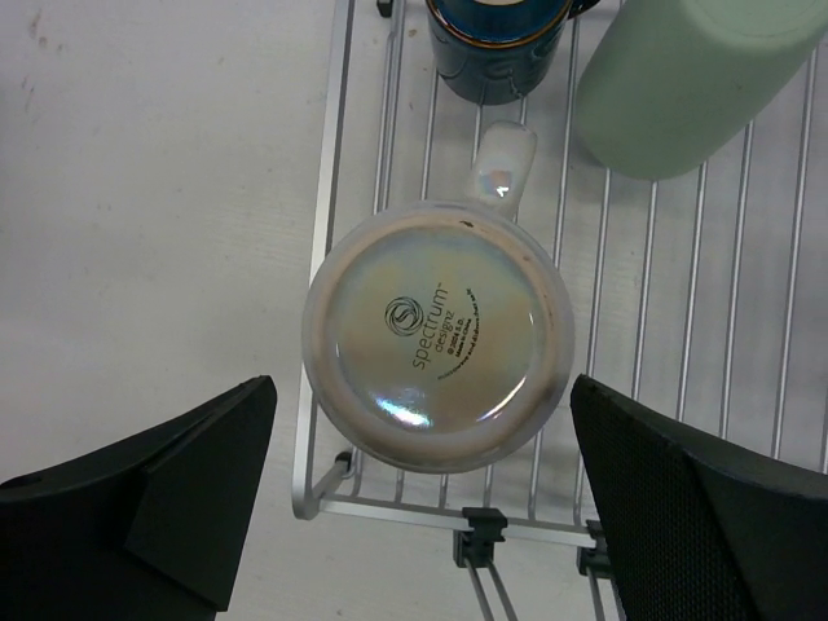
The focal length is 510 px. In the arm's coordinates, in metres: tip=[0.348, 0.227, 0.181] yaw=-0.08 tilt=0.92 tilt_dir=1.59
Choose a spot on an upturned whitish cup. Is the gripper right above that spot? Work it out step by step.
Upturned whitish cup: pixel (437, 339)
Spot straight below the gripper: (423, 377)
Offset right in the image ~ 0.004 m
Offset up in the image ~ 0.012 m
Image right, in the arm's axes = (cos(yaw), sin(yaw)) = (cos(-0.08), sin(-0.08)) = (0.997, -0.080)
Image up, in the arm's axes = (-sin(yaw), cos(yaw)) = (0.080, 0.997)
Move = offset right * image right + offset up * image up = 0.004 * (0.997, -0.080) + 0.012 * (0.080, 0.997) = (0.005, 0.012) m
Target = tip + move = (0.348, 0.227) + (0.005, 0.012) = (0.353, 0.239) m
Distance to move = sqrt(0.005**2 + 0.012**2) = 0.013 m
Lined up (within 0.02 m)? 0.013 < 0.02, so yes
